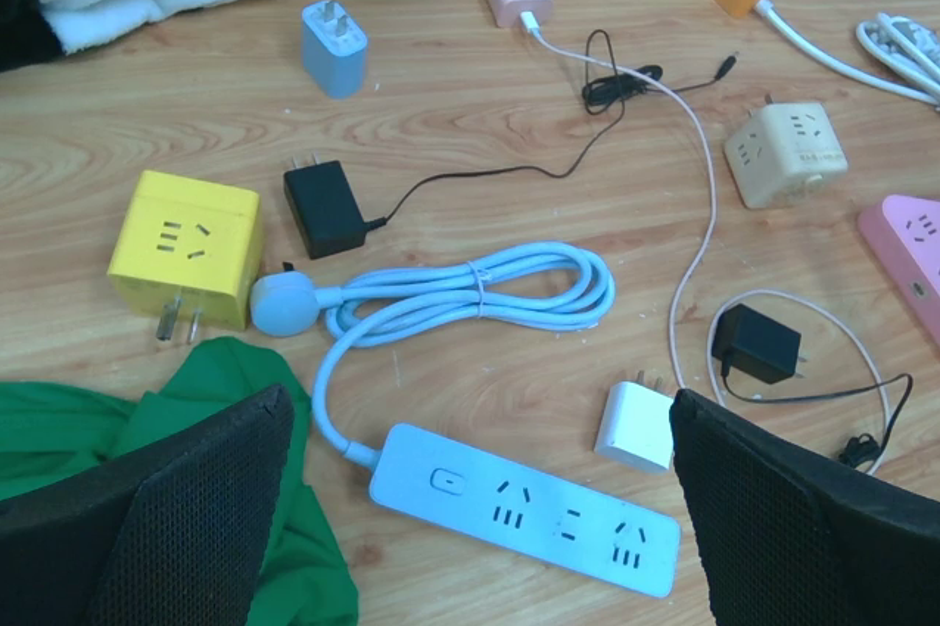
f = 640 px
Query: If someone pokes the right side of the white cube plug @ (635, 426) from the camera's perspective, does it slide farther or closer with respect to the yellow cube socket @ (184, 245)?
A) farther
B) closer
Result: B
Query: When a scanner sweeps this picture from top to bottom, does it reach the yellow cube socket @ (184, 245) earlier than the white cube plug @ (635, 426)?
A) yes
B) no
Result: A
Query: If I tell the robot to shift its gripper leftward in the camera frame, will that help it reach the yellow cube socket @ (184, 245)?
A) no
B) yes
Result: B
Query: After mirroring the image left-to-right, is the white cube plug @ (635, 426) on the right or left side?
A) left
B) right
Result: A
